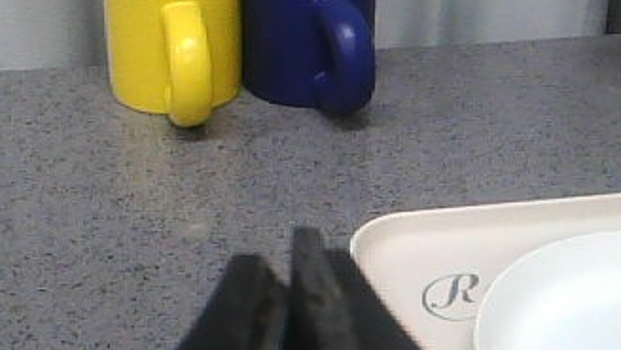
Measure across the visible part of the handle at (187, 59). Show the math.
True size ≈ 7.3 cm
Edges: (186, 2), (189, 125)
Size in the image = √((189 - 186)² + (125 - 2)²) = 123 px
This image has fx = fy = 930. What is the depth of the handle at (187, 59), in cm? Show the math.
Distance = focal length · true size / size in the image = 930 · 7.3 / 123 = 55.2 cm
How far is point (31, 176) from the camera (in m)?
0.522
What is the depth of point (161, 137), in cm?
56.3
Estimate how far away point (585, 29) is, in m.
0.705
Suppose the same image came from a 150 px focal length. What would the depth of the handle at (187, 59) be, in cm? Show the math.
Distance = focal length · true size / size in the image = 150 · 7.3 / 123 = 8.9 cm
